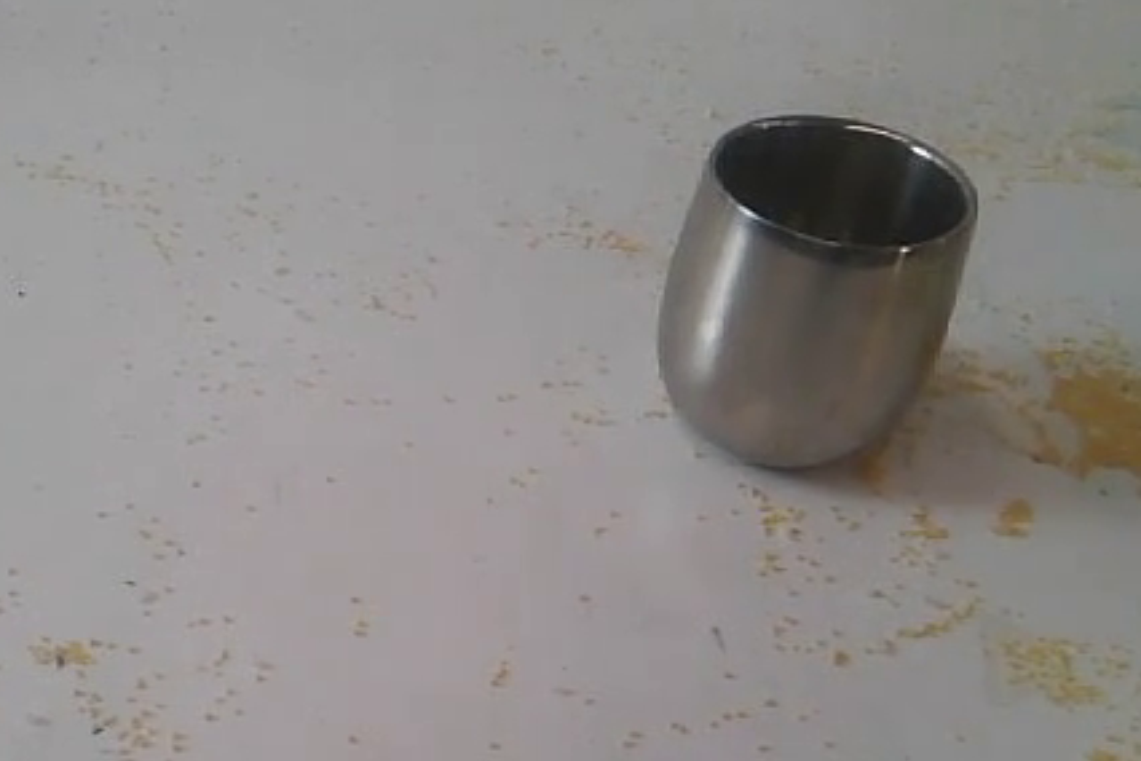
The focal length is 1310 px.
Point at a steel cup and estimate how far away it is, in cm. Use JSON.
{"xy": [812, 285], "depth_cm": 31.2}
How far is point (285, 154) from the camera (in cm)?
47.2
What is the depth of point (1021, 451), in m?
0.373
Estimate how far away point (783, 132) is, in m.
0.346
